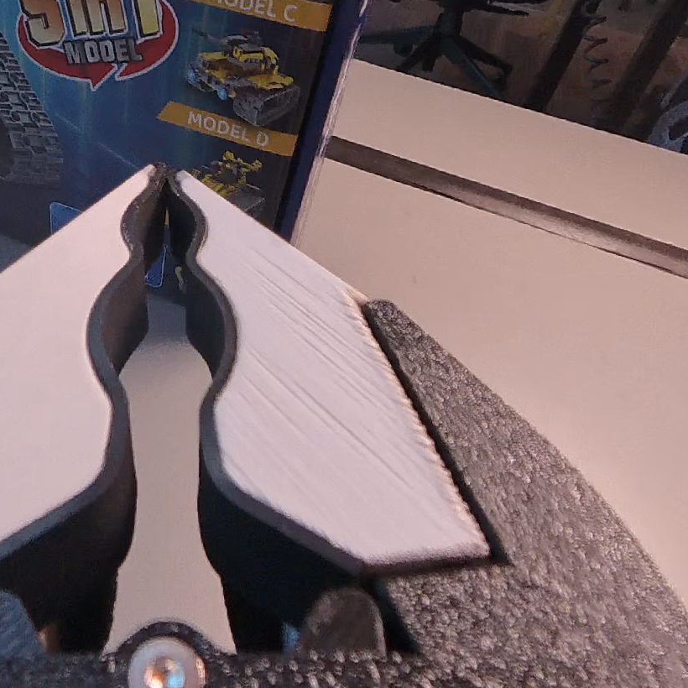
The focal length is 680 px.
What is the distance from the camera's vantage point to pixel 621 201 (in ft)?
1.485

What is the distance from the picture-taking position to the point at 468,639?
0.067 metres

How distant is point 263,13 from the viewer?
189mm

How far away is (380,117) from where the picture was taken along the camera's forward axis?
0.466 meters

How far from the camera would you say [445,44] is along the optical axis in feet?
7.374

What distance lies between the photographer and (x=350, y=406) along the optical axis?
0.279 ft

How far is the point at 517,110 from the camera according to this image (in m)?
0.530

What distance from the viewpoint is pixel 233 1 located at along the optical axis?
18.7 cm

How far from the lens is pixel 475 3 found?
2105 mm
